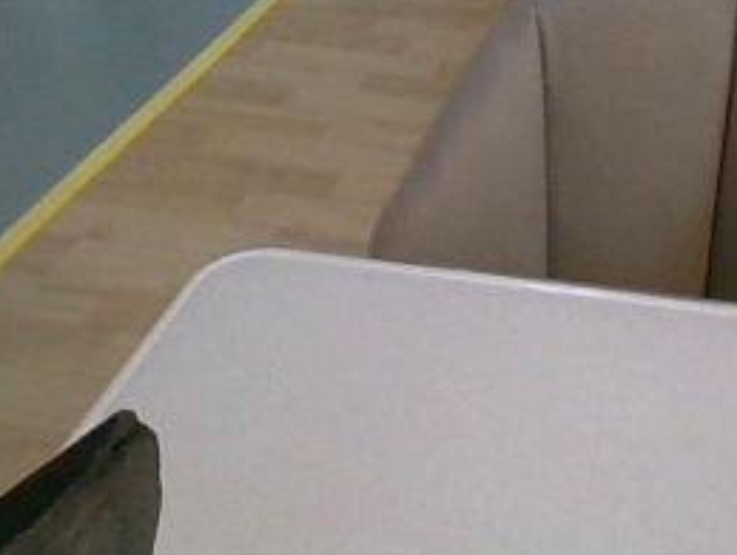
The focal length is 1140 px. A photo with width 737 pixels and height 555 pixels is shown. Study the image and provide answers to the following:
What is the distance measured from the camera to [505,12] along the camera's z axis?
2.664 ft

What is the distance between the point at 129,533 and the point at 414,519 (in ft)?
1.61

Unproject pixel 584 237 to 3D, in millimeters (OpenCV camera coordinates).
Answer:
(162, -30, 837)

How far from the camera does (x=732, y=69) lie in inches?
30.90

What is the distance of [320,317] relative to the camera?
2.367ft

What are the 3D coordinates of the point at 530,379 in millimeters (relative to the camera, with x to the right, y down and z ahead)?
(96, 60, 664)

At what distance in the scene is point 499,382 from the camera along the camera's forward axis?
66.3 cm

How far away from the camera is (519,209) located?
0.82 meters

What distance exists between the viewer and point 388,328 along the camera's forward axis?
708 millimetres

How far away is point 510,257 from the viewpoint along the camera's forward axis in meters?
0.82

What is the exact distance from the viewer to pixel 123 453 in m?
0.10

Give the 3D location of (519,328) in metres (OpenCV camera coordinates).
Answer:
(0.094, 0.031, 0.701)

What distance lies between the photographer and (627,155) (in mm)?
811

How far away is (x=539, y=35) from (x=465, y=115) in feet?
0.25
